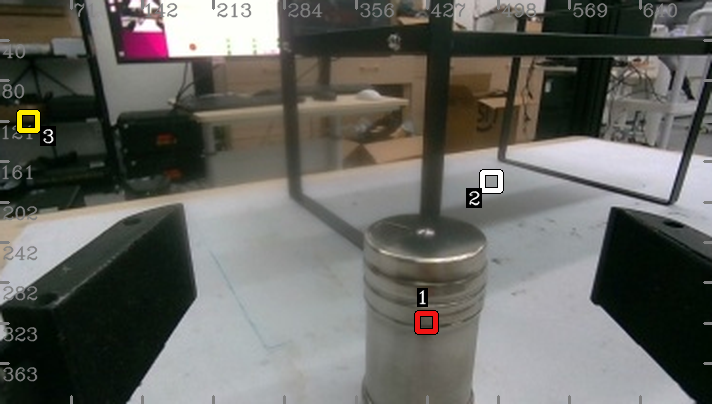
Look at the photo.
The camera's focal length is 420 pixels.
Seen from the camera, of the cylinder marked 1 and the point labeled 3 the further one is the point labeled 3.
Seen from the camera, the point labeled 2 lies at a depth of 47.3 centimetres.
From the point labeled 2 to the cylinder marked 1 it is 37.3 centimetres.
